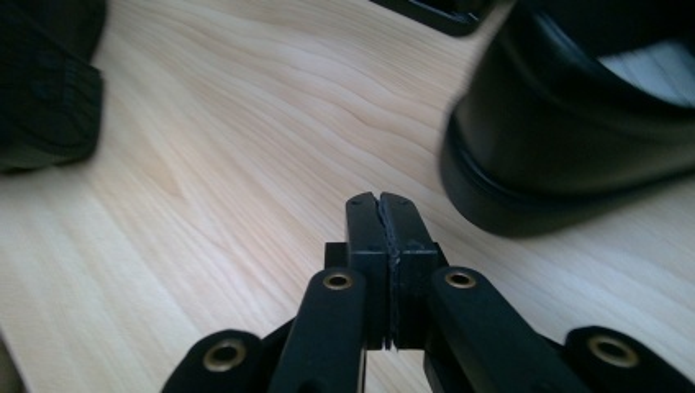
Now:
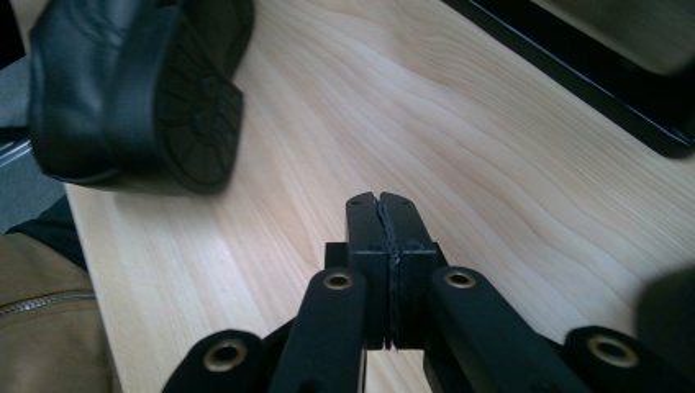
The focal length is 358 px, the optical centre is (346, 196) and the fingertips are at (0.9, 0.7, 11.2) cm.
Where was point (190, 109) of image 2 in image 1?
[23, 75]
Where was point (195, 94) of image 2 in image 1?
[30, 63]
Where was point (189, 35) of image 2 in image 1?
[11, 10]
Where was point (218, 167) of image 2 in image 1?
[76, 132]
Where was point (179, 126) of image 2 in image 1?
[10, 90]
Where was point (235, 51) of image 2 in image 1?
[87, 35]
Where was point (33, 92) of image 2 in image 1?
out of view
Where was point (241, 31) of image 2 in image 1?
[90, 17]
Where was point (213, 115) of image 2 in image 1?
[61, 85]
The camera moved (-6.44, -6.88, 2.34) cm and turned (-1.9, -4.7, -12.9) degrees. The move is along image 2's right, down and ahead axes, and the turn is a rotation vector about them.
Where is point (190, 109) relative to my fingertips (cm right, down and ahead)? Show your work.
Match in image 1: (23, 75)
Lens distortion: small
Without the rotation = (23, 75) rotated by (1.9, 4.7, 12.9) degrees = (102, 7)
Shift in y = 7 - 109 = -102 px
Pixels from centre = 7 - 196 = -189 px
Depth = (focal length × move down - pixels from centre × move ahead) / shift = (358 × (-6.88) - (-189) × 2.34) / (-102) = (-2463.04 - (-442.26)) / (-102) = -2020.78 / (-102) = 19.8 cm
Right of the camera = (x - centre x) × depth / focal length = (190 - 346) × 19.8 / 358 = -8.6 cm
Down from the camera = (y - centre y) × depth / focal length = (109 - 196) × 19.8 / 358 = -4.8 cm
From the fingertips = (right, down, depth) - fingertips = (-8.6, -4.8, 19.8) - (0.9, 0.7, 11.2) = (-9.5, -5.5, 8.6) cm
Between the fingers? no
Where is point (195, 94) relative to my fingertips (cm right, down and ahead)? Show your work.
Match in image 1: (30, 63)
Lens distortion: small
Without the rotation = (30, 63) rotated by (1.9, 4.7, 12.9) degrees = (110, -3)
Shift in y = -3 - 94 = -97 px
Pixels from centre = -3 - 196 = -199 px
Depth = (focal length × move down - pixels from centre × move ahead) / shift = (358 × (-6.88) - (-199) × 2.34) / (-97) = (-2463.04 - (-465.66)) / (-97) = -1997.38 / (-97) = 20.6 cm
Right of the camera = (x - centre x) × depth / focal length = (195 - 346) × 20.6 / 358 = -8.7 cm
Down from the camera = (y - centre y) × depth / focal length = (94 - 196) × 20.6 / 358 = -5.9 cm
From the fingertips = (right, down, depth) - fingertips = (-8.7, -5.9, 20.6) - (0.9, 0.7, 11.2) = (-9.6, -6.6, 9.4) cm
Between the fingers? no
